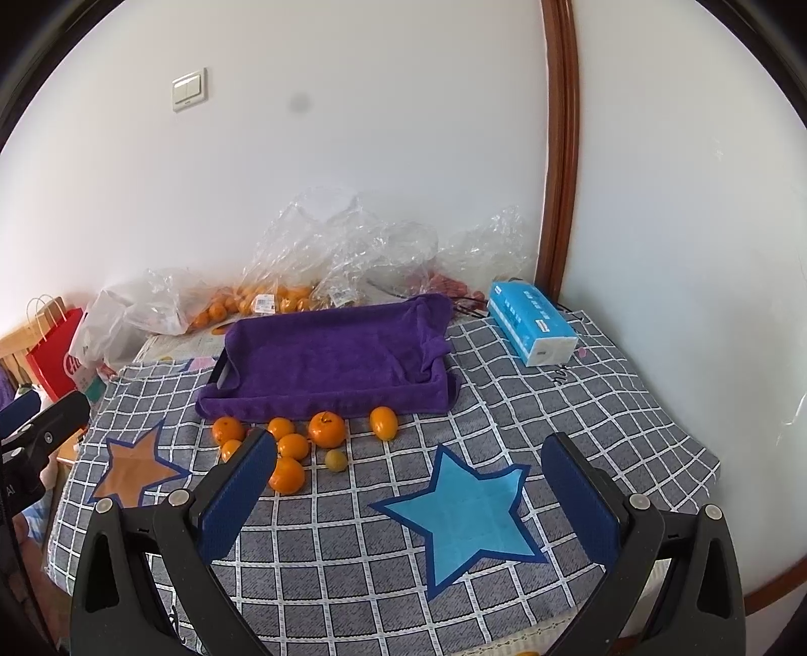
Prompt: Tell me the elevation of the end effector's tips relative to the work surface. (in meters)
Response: 0.184

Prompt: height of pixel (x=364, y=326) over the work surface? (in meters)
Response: 0.000

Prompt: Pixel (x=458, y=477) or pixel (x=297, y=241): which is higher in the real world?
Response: pixel (x=297, y=241)

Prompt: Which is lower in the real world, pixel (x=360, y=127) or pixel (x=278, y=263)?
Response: pixel (x=278, y=263)

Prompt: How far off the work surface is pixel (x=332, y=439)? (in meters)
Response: 0.015

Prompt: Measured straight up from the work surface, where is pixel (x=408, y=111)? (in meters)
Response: 0.352

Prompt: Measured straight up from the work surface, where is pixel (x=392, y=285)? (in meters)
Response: 0.036

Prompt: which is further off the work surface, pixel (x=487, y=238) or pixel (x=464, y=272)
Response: pixel (x=487, y=238)

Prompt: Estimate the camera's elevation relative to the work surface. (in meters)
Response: 0.293

